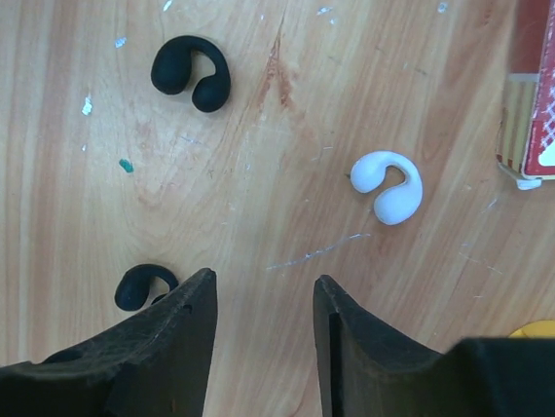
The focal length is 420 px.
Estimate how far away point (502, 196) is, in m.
0.16
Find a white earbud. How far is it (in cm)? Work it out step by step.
Pixel: (397, 202)
Edge pixels: (368, 155), (413, 213)
Apparent size = sqrt((413 - 368)^2 + (213 - 155)^2) = 73 px
Real size ≈ 2.7 cm
Depth = focal length * real size / apparent size = 420 * 2.7 / 73 = 15.5 cm
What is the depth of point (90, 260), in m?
0.17
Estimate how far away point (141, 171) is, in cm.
16.1
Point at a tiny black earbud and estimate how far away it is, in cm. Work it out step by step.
Pixel: (133, 286)
Edge pixels: (115, 300), (168, 269)
Apparent size = sqrt((168 - 115)^2 + (300 - 269)^2) = 61 px
Real size ≈ 2.4 cm
Depth = focal length * real size / apparent size = 420 * 2.4 / 61 = 16.5 cm
